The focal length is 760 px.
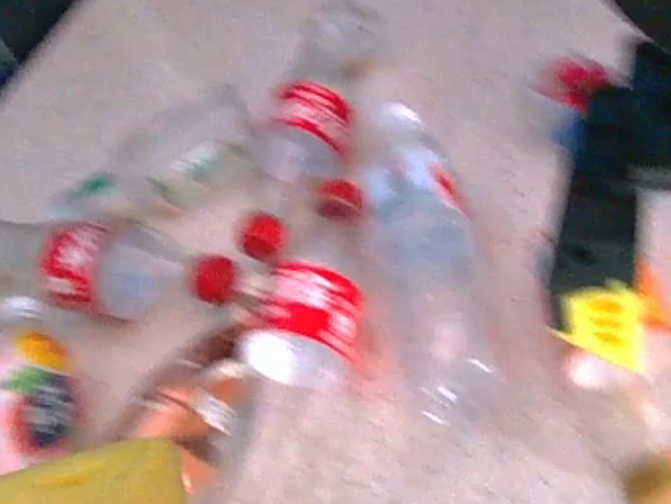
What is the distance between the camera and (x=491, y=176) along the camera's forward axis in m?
0.513

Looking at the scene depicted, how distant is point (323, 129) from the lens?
1.724ft

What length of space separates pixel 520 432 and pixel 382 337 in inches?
4.11

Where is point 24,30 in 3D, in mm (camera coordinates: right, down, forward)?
(-332, -239, 836)

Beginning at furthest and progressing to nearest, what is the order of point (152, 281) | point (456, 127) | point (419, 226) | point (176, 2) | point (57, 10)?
point (57, 10) > point (176, 2) > point (456, 127) > point (152, 281) > point (419, 226)

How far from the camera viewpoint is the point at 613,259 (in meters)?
0.184

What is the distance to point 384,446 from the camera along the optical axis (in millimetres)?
417

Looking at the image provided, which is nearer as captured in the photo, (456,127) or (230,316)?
(230,316)

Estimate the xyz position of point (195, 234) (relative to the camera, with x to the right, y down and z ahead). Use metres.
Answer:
(-0.101, -0.014, 0.571)

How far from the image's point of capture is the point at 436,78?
59.8cm

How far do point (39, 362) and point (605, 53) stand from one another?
44.4 centimetres

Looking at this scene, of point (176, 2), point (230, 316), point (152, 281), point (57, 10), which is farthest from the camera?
point (57, 10)

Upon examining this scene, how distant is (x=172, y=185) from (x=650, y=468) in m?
0.379

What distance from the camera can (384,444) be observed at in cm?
41.7

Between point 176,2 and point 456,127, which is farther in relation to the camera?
point 176,2

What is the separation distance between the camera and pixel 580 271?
7.50 inches

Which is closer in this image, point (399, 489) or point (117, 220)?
point (399, 489)

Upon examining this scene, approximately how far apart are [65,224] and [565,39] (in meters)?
0.396

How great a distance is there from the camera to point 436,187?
0.439 metres

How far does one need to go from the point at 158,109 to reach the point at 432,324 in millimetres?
408

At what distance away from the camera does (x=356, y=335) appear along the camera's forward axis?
431 millimetres

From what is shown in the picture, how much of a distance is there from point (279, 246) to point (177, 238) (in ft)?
0.367

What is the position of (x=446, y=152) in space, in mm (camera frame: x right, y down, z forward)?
(81, -72, 543)
